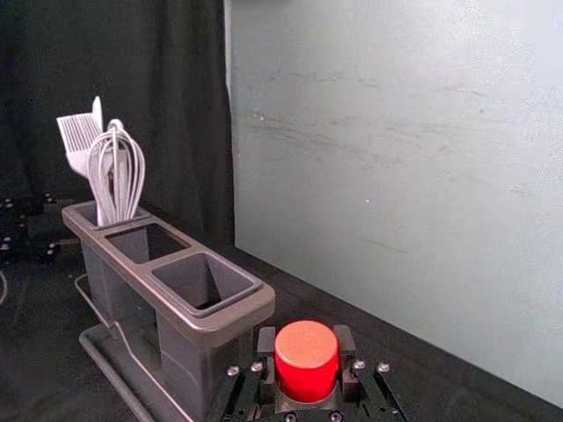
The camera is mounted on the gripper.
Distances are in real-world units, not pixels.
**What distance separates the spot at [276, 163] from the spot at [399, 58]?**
15.2 inches

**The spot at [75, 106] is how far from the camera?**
30.4 inches

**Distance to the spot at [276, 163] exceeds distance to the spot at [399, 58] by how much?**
10.6 inches

